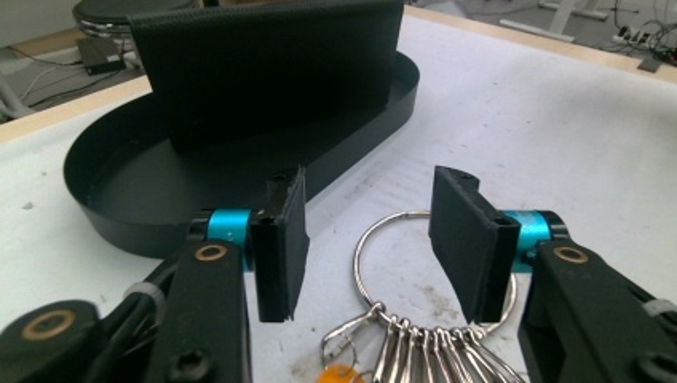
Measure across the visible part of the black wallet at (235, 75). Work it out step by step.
True size ≈ 18.4 cm
Opposite edges: (150, 84), (393, 59)
Size in the image = sqrt((393 - 150)^2 + (84 - 59)^2) = 244 px
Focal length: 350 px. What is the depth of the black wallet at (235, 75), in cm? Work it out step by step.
Depth = focal length * true size / size in the image = 350 * 18.4 / 244 = 26.4 cm
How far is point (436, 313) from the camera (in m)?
0.173
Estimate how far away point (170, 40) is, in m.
0.209
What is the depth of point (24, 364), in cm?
4.7
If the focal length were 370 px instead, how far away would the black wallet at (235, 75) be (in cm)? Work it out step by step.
Depth = focal length * true size / size in the image = 370 * 18.4 / 244 = 27.9 cm
